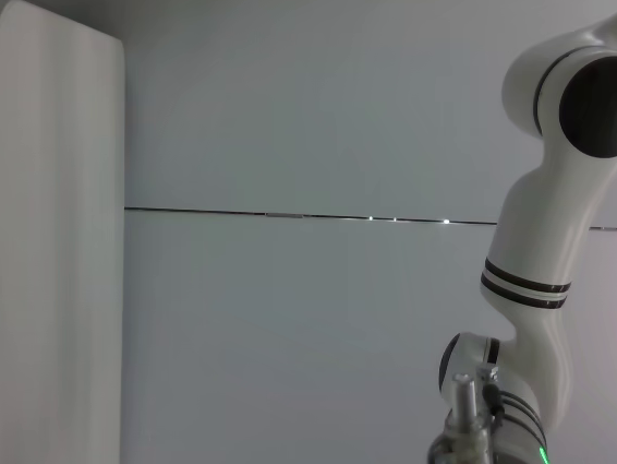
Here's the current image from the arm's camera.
(1) depth from camera for the spot at pixel (335,213)
Tell me briefly.
Solution: Around 0.794m.
(2) What's the 3D distance the spot at pixel (488,194) to the spot at pixel (266,27)? Tell me briefly.
Solution: ~0.331m
(3) Need depth of the spot at pixel (266,27) from the camera. Tell me briefly.
Solution: Roughly 0.736m from the viewpoint.
(4) Check whether the distance from the camera to the spot at pixel (488,194) is below 1m. Answer yes or no.
Solution: Yes.
